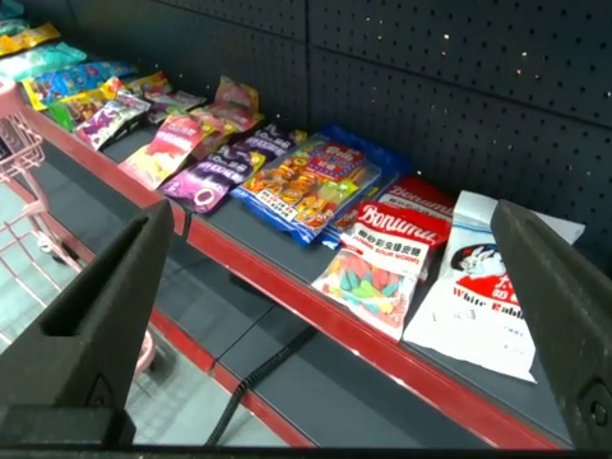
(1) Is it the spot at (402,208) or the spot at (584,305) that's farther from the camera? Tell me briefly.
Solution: The spot at (402,208).
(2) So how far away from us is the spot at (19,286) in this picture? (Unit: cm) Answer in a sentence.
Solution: Its depth is about 121.3 cm.
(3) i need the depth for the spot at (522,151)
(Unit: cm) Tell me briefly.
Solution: 58.2 cm.
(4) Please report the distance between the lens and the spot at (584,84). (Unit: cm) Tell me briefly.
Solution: Somewhere near 49.3 cm.
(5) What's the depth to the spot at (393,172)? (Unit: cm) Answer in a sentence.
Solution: That's 68.5 cm.
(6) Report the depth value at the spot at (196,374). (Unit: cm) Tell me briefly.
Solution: Approximately 100.9 cm.
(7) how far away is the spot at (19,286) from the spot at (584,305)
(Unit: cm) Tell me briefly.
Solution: Around 144.5 cm.
